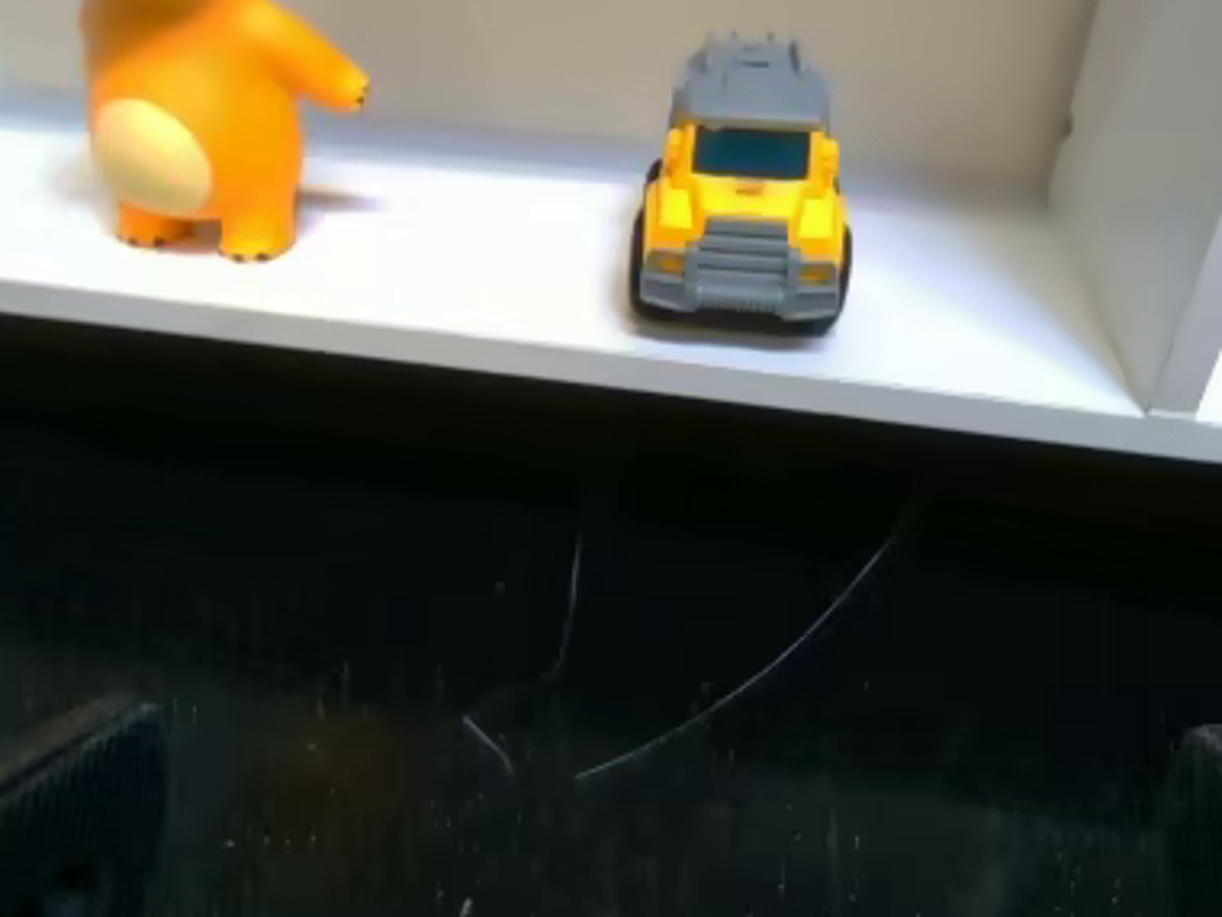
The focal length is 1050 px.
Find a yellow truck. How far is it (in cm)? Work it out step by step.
Pixel: (744, 246)
Opposite edges: (652, 172), (840, 191)
Size in pixels = √((840 − 652)² + (191 − 172)²) = 189 px
Actual size ≈ 5.3 cm
Distance = focal length × actual size ÷ size in pixels = 1050 × 5.3 ÷ 189 = 29.4 cm
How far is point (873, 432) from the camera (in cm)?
43.6
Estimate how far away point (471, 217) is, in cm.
38.8
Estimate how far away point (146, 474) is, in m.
0.400
